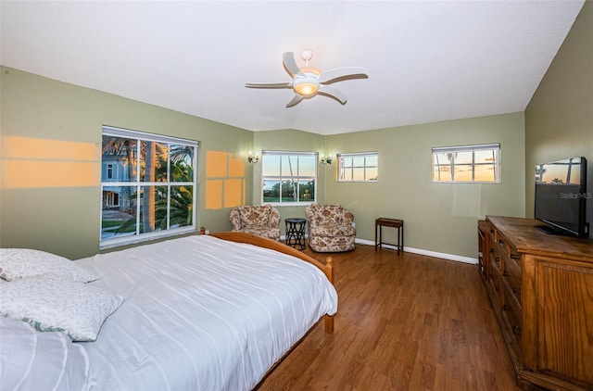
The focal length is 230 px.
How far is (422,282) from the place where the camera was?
3299 mm

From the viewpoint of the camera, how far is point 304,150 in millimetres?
5598

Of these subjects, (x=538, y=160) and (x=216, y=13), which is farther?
(x=538, y=160)

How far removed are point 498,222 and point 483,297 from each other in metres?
1.05

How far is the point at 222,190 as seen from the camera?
4672 millimetres

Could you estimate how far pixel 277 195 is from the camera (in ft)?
18.3

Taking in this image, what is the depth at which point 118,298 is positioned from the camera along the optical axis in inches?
50.3

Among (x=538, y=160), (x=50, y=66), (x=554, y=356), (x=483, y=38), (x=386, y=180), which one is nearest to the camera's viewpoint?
(x=554, y=356)

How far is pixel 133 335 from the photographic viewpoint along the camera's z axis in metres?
1.03

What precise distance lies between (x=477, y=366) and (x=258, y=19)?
3100 millimetres

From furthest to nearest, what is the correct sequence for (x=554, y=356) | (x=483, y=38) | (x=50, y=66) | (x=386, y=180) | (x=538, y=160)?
(x=386, y=180) → (x=538, y=160) → (x=50, y=66) → (x=483, y=38) → (x=554, y=356)

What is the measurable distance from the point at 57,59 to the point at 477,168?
19.5 ft

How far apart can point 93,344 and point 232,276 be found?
0.80 meters

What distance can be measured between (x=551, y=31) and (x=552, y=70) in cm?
66

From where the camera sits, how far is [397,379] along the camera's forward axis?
1.65m

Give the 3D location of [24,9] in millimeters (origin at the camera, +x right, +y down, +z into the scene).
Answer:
(-1931, -1319, 1660)

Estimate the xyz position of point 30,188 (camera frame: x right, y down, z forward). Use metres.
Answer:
(-2.90, -0.08, 2.55)

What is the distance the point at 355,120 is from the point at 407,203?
6.51ft

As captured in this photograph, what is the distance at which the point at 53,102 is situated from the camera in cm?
267

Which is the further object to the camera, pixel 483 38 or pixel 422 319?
pixel 422 319

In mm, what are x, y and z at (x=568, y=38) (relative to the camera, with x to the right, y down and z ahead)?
(2250, -1299, 1935)

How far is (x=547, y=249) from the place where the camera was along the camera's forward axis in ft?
4.78

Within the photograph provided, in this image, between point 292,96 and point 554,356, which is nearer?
point 554,356
